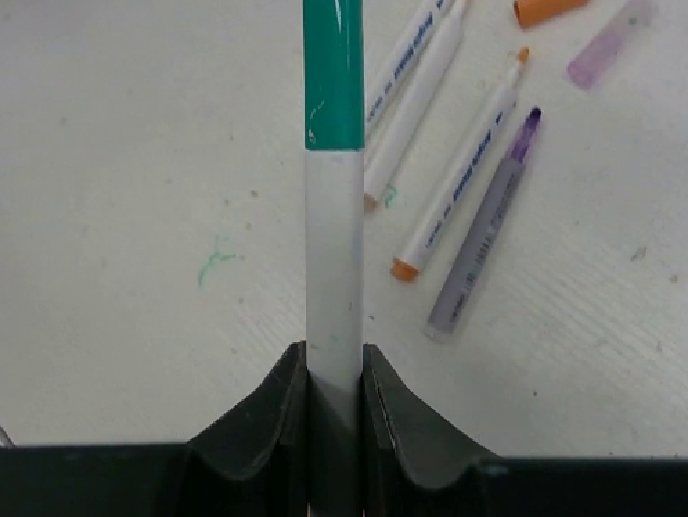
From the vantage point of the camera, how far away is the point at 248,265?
10.29 inches

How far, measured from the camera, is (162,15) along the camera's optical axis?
0.302 meters

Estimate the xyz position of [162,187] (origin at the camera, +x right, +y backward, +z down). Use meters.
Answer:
(-0.095, -0.283, -0.037)

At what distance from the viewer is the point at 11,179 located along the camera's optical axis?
31.7cm

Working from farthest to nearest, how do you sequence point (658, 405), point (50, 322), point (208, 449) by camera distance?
point (50, 322)
point (658, 405)
point (208, 449)

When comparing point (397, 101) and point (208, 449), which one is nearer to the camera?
point (208, 449)

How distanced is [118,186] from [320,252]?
0.725 ft

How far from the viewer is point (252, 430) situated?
0.280 ft

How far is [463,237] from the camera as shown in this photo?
0.233 meters

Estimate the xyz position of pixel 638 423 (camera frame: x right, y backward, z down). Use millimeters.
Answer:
(111, -203, 62)

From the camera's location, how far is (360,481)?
0.389 ft

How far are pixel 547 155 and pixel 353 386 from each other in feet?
0.513

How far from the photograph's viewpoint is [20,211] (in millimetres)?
311

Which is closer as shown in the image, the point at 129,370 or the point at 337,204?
the point at 337,204

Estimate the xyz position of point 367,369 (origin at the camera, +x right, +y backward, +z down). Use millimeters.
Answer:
(5, -119, 24)

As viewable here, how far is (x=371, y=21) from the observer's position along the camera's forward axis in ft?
0.859

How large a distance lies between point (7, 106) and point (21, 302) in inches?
4.85

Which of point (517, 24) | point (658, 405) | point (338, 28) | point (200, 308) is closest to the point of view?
point (338, 28)

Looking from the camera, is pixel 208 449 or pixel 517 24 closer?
pixel 208 449

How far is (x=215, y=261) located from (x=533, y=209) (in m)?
0.149

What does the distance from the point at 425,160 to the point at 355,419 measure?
153mm

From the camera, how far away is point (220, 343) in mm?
259

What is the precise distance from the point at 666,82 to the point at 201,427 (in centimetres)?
25.1
